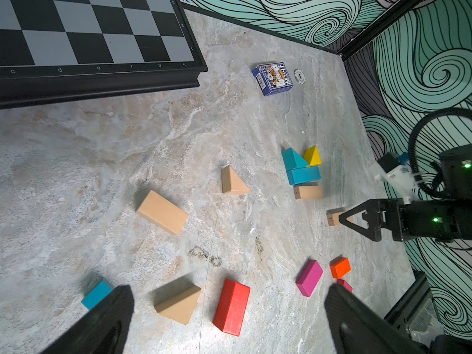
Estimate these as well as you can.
Which side of the image would the pink cube at pixel (312,272) move toward on its way to the red block at pixel (228,321), the left or the right?
Answer:
Left
Considering only width, is the red block at pixel (228,321) narrow enough to pass between fingers opened to 0.06 m?
Answer:
Yes
